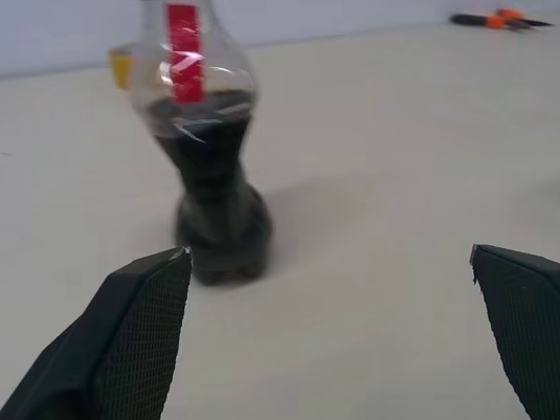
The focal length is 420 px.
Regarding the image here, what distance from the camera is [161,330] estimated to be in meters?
0.08

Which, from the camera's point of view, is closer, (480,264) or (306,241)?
(480,264)

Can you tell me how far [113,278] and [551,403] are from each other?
0.268ft

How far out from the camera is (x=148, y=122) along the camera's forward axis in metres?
0.18

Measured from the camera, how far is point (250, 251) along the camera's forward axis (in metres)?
0.22

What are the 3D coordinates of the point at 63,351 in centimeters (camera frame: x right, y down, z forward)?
(-3.2, 2.1, 6.2)

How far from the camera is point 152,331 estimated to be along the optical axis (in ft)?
0.25

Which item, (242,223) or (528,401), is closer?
(528,401)

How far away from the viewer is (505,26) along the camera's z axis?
0.64 metres

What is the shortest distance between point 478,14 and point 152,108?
2.357 ft

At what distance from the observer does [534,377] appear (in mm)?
75

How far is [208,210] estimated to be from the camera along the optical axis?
0.673ft

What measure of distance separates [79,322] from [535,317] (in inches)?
3.18

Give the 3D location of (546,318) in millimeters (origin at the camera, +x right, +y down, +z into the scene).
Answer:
(48, 20, 71)

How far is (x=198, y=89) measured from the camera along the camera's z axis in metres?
0.18

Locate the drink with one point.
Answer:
[208,155]

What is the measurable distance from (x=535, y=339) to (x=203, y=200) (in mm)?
156
